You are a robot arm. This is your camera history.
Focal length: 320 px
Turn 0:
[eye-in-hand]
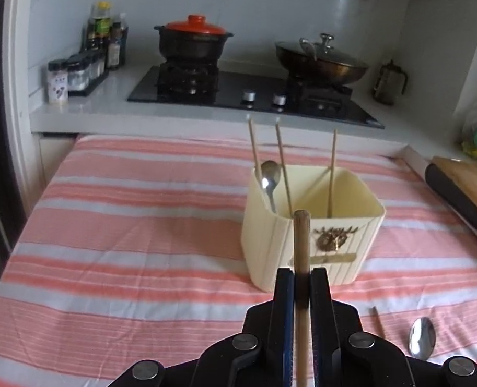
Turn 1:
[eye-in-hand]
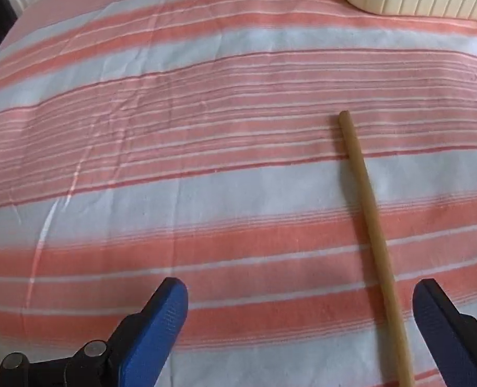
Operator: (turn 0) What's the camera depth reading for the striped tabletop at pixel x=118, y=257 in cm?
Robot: The striped tabletop at pixel x=118, y=257 lies at roughly 42.7 cm from the camera.
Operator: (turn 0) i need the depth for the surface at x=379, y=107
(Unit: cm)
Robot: The camera is separated from the surface at x=379, y=107 by 116.0 cm.
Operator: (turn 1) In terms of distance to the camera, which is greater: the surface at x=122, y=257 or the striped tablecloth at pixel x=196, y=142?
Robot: Depth comparison of the surface at x=122, y=257 and the striped tablecloth at pixel x=196, y=142: the farther is the striped tablecloth at pixel x=196, y=142.
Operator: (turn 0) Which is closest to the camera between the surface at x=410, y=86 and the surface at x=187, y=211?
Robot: Checking the surface at x=410, y=86 against the surface at x=187, y=211, the one with less depth is the surface at x=187, y=211.
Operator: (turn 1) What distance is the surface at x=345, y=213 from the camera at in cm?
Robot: Relative to the camera, the surface at x=345, y=213 sits at a depth of 14.2 cm.
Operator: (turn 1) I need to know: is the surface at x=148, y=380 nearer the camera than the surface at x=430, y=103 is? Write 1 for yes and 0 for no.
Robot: 1
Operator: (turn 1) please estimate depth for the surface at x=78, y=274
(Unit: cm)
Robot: The depth at the surface at x=78, y=274 is 14.4 cm.
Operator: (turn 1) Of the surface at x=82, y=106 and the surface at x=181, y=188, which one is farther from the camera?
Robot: Of the surface at x=181, y=188 and the surface at x=82, y=106, the camera is farther from the surface at x=82, y=106.
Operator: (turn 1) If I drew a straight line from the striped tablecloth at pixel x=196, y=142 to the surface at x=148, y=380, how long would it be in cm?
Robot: The straight-line distance between the striped tablecloth at pixel x=196, y=142 and the surface at x=148, y=380 is 11.8 cm.
